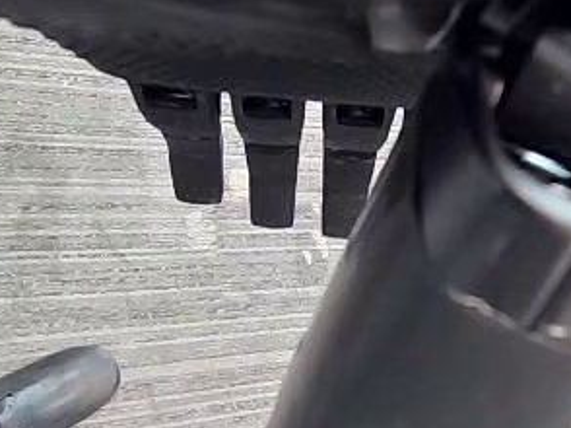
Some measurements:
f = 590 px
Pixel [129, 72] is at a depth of 8.8 cm.
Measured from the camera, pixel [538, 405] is 6.0 cm away.
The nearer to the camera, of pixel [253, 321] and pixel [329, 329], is pixel [329, 329].
